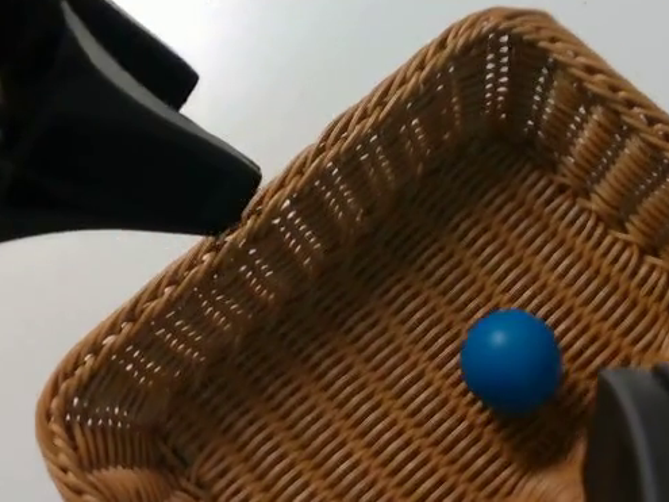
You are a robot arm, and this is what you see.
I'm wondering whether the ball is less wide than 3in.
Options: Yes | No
Yes

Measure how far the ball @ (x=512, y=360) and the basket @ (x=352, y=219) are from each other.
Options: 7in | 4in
4in

